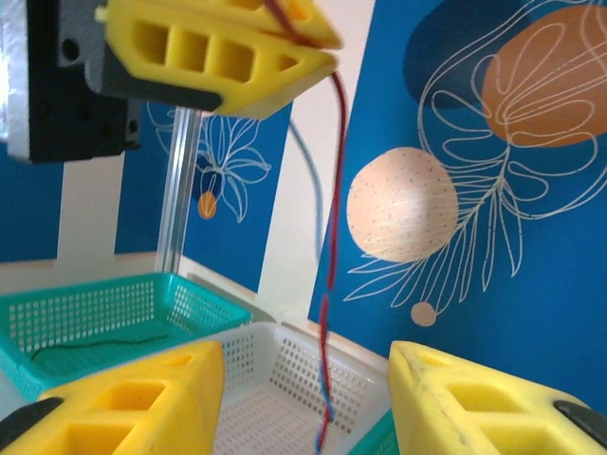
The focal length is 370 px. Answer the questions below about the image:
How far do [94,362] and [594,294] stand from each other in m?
0.714

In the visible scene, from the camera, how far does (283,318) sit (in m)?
0.687

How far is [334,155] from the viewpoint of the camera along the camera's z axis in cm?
61.5

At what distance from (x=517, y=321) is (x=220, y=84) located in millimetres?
481

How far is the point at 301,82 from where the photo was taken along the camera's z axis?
111 millimetres

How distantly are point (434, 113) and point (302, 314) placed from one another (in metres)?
0.390

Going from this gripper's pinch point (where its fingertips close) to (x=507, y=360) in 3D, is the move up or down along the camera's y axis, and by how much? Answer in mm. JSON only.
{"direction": "down", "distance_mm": 133}

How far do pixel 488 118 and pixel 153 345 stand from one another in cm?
66.7

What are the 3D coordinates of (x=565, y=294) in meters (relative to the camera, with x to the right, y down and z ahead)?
(0.304, 0.077, 0.425)

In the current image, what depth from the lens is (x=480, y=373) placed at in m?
0.074

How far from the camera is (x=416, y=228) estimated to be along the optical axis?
531 millimetres

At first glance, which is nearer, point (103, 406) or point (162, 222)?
point (103, 406)

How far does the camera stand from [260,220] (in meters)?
0.717

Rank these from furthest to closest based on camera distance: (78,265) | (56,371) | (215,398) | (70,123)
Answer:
(78,265)
(56,371)
(70,123)
(215,398)

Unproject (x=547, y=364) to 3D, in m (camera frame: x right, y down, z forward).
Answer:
(0.291, 0.162, 0.436)

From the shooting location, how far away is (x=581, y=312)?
0.416 m

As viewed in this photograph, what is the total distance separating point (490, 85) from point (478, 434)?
512 millimetres

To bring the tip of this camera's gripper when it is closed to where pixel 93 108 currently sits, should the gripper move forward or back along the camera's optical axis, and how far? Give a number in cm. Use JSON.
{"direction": "forward", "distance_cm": 3.0}

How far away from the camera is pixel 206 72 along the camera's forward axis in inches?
4.00

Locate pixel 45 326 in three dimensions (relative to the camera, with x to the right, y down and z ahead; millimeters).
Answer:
(-421, 163, 607)

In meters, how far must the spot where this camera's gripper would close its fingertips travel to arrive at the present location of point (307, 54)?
0.083

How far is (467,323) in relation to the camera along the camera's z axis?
1.611 feet

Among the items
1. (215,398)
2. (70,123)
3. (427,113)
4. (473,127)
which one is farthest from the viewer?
(427,113)

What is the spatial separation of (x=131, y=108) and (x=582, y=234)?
0.470m

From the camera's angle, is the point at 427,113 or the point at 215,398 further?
the point at 427,113

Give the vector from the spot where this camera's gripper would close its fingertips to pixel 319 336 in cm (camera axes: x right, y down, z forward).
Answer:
(2.9, 15.4, 54.4)

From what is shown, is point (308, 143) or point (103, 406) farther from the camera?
point (308, 143)
